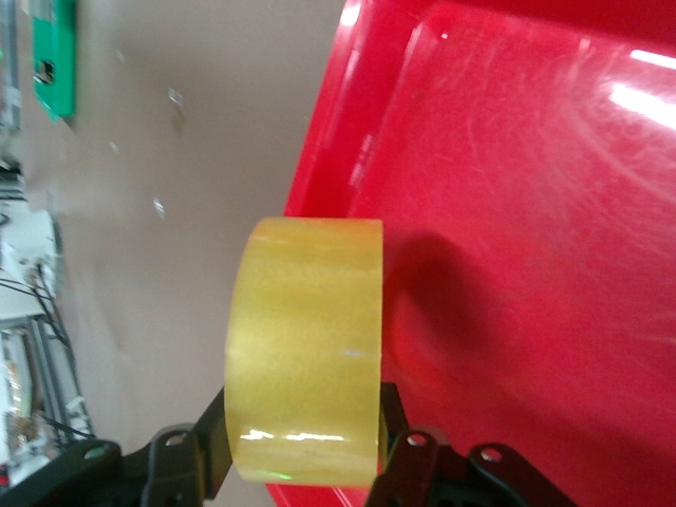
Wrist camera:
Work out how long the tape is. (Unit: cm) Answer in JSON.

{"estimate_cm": 9.3}

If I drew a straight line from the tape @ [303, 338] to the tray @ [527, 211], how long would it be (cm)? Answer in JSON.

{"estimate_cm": 10.5}

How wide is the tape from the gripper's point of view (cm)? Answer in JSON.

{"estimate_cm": 4.7}

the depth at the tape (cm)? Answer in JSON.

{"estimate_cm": 12.3}

